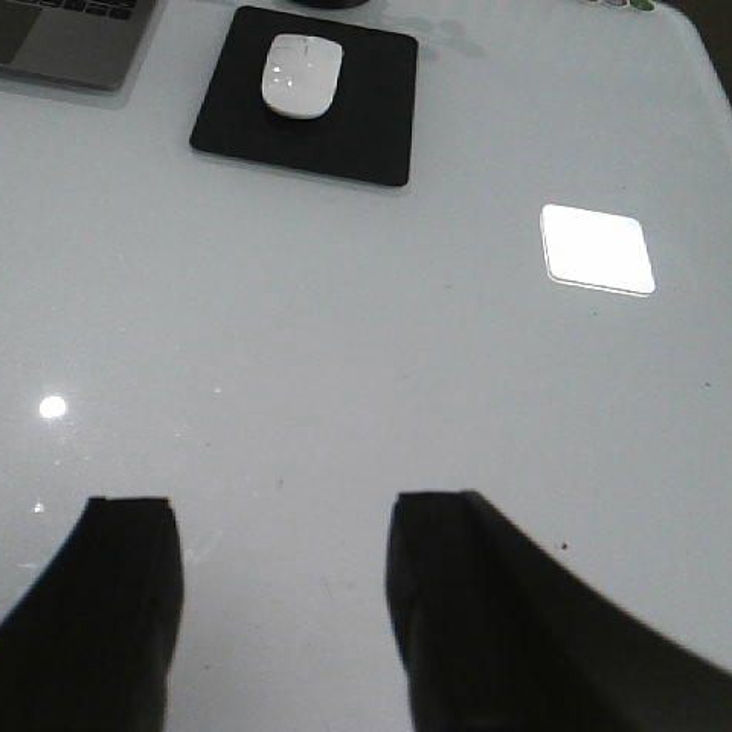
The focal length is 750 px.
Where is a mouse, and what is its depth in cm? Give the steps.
Location: (301, 72)
Endpoints: (264, 69), (336, 83)
Size in the image = √((336 - 264)² + (83 - 69)²) = 73 px
Real size ≈ 5.7 cm
Distance = focal length × real size / size in the image = 750 × 5.7 / 73 = 58.6 cm
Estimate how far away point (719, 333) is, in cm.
49.8
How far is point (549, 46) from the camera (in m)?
0.69
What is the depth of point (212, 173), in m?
0.54
